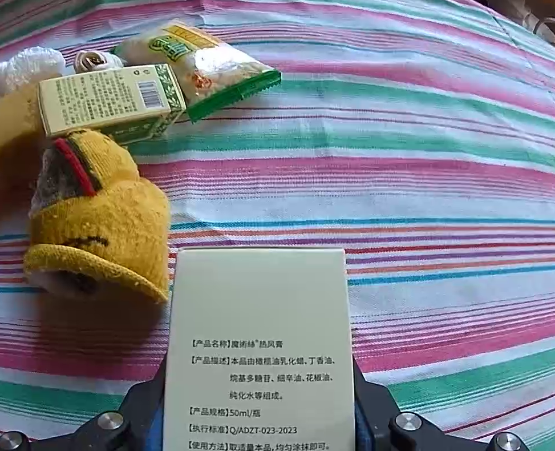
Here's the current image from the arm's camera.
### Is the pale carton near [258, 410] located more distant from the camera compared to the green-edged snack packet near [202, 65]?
No

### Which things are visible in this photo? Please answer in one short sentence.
Two pale green boxes, a yellow knitted item, a green-edged packet, some other small items and a striped cloth are visible.

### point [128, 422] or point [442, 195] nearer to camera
Point [128, 422]

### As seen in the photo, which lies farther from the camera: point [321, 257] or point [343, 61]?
Point [343, 61]

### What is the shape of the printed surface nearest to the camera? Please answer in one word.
Rectangular

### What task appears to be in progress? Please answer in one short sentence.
The gripper appears to be picking up or moving a box over a striped cloth.

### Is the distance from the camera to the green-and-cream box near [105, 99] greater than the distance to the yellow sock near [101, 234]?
Yes

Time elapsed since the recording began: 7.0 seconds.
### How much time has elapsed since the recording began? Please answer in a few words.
7.0 seconds

